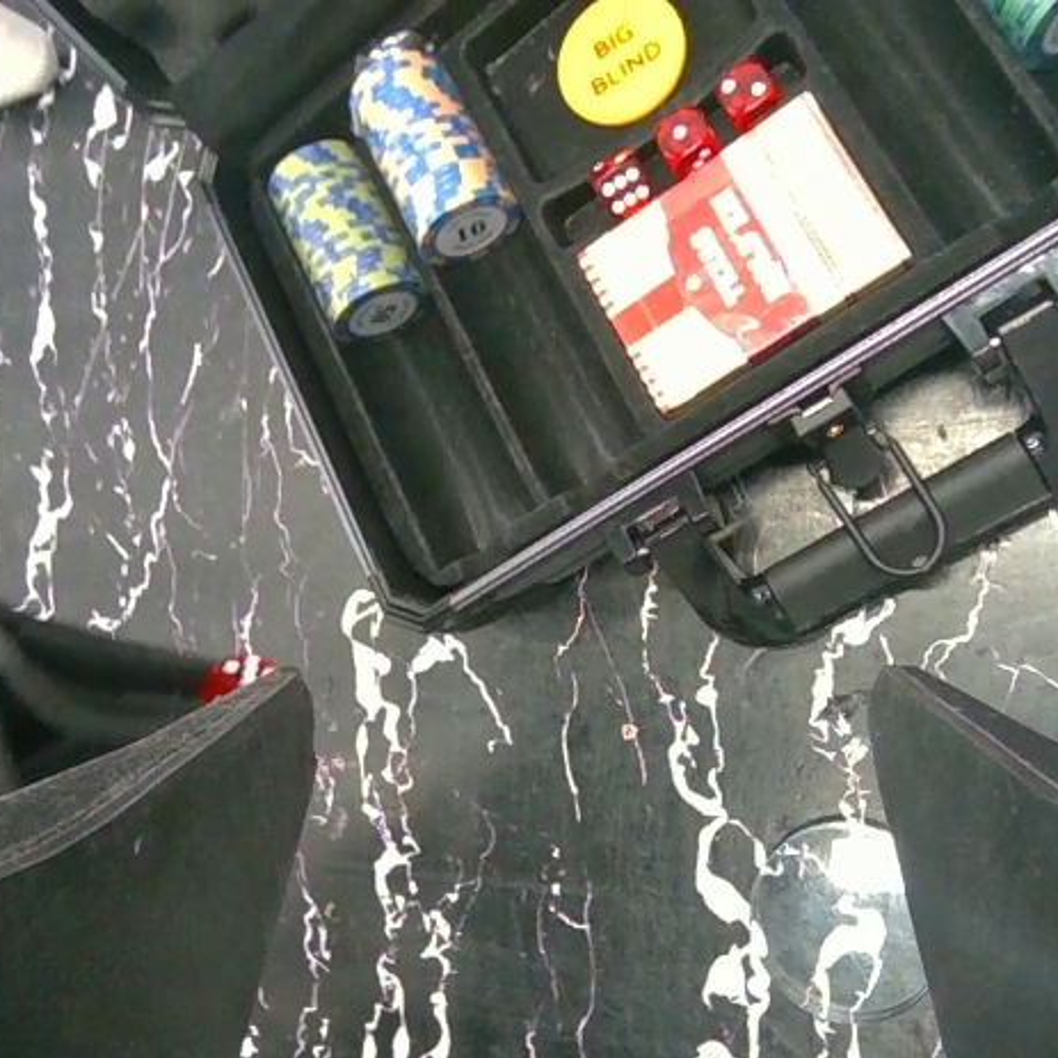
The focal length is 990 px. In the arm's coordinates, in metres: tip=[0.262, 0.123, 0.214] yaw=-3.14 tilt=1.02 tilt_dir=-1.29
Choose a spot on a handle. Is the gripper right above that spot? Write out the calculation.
Handle: at (892, 547)
Spot straight below the gripper: (834, 661)
Offset right in the picture ≈ 0.023 m
Offset up in the picture ≈ 0.036 m
Picture right, in the arm's axes = (cos(yaw), sin(yaw)) = (cos(-3.14), sin(-3.14)) = (-1.000, -0.002)
Picture up, in the arm's axes = (-sin(yaw), cos(yaw)) = (0.002, -1.000)
Move = offset right · picture right + offset up · picture up = 0.023 · (-1.000, -0.002) + 0.036 · (0.002, -1.000) = (-0.023, -0.036) m
Goal = tip + move = (0.262, 0.123) + (-0.023, -0.036) = (0.239, 0.087) m
Length of the move = √((-0.023)² + (-0.036)²) = 0.043 m
Lined up (within 0.02 m)? 0.043 ≥ 0.02, so no
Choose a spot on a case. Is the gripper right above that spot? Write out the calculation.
Case: at (508, 458)
Spot straight below the gripper: (834, 661)
Offset right in the picture ≈ -0.114 m
Offset up in the picture ≈ 0.075 m
Picture right, in the arm's axes = (cos(yaw), sin(yaw)) = (cos(-3.14), sin(-3.14)) = (-1.000, -0.002)
Picture up, in the arm's axes = (-sin(yaw), cos(yaw)) = (0.002, -1.000)
Move = offset right · picture right + offset up · picture up = -0.114 · (-1.000, -0.002) + 0.075 · (0.002, -1.000) = (0.114, -0.075) m
Goal = tip + move = (0.262, 0.123) + (0.114, -0.075) = (0.376, 0.048) m
Length of the move = √(0.114² + (-0.075)²) = 0.136 m
Lined up (within 0.02 m)? 0.136 ≥ 0.02, so no
